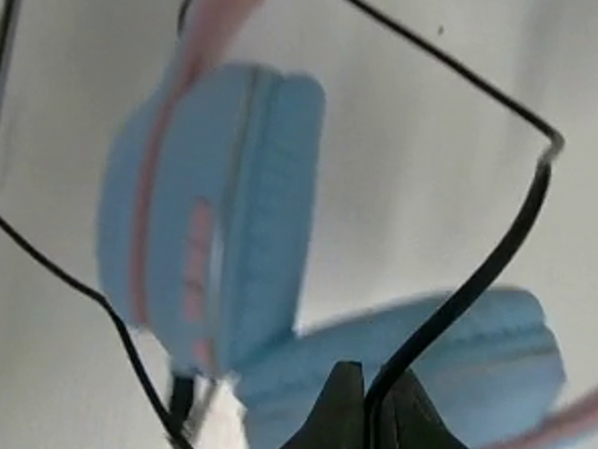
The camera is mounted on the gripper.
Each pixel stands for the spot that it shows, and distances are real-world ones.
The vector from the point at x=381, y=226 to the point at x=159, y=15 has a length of 152 millimetres.
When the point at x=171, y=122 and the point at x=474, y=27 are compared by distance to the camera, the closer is the point at x=171, y=122.
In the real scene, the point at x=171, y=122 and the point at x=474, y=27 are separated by 247 millimetres, point to point.
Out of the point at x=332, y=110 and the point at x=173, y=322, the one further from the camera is the point at x=332, y=110.
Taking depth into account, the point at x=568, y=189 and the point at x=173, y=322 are 279 millimetres apart.
